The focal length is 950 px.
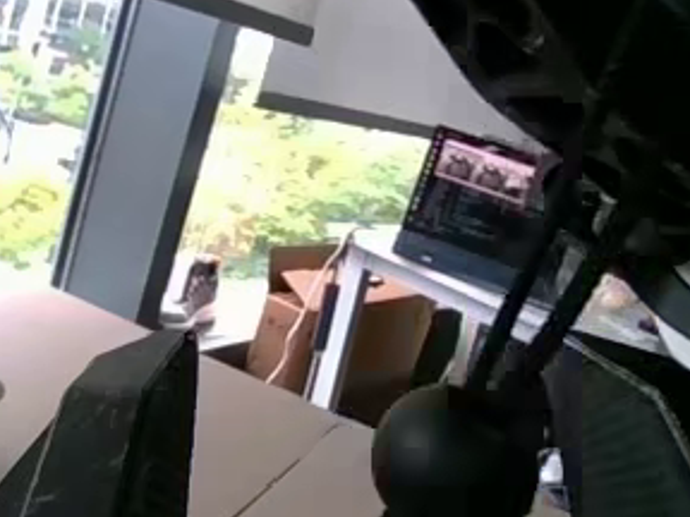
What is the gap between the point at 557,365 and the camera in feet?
0.361

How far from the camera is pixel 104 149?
1.369 metres

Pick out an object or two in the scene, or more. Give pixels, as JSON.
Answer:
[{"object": "round black cord stopper", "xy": [463, 460]}]

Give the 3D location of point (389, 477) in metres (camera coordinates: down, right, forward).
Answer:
(0.026, 0.005, 0.110)

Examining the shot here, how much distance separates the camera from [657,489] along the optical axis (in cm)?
7.5

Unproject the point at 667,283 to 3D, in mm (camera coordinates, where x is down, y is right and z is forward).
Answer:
(4, 48, 146)

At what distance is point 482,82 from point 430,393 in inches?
1.56

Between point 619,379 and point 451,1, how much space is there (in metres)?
0.043

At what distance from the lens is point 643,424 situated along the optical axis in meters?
0.080

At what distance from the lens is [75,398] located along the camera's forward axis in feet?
0.261

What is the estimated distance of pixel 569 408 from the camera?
0.103 meters

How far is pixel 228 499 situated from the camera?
0.476m

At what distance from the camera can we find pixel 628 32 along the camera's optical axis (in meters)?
0.095
